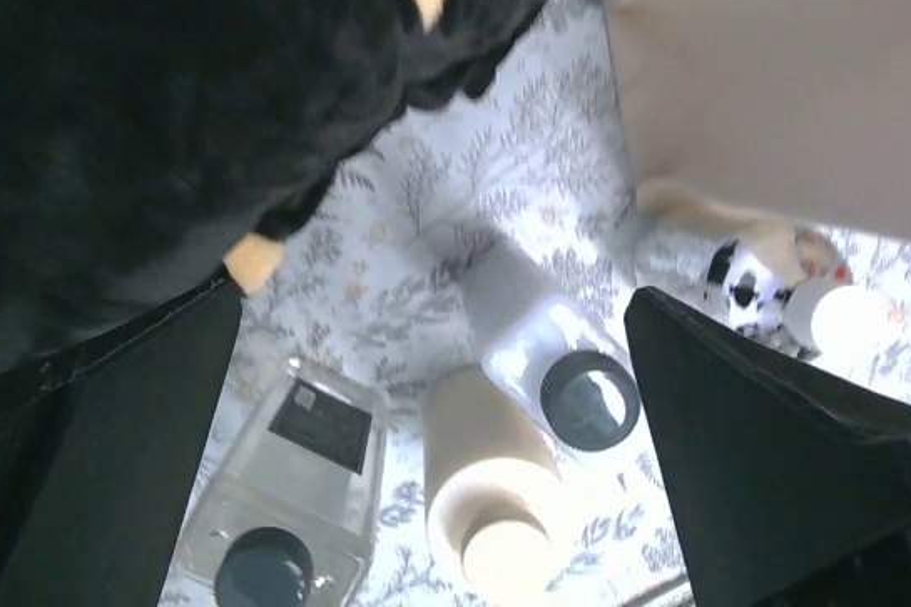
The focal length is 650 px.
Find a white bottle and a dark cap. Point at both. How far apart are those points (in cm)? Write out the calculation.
White bottle: at (545, 351), depth ≈ 24.9 cm
Dark cap: at (582, 385), depth ≈ 23.5 cm
Difference across the image ≈ 1.4 cm
Depth difference = 24.9 − 23.5 = 1.4 cm
Distance = √(difference across the image² + depth difference²) = √(1.4² + 1.4²) = 2.0 cm
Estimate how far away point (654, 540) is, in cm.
43.5
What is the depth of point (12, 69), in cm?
18.5
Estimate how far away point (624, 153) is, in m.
0.409
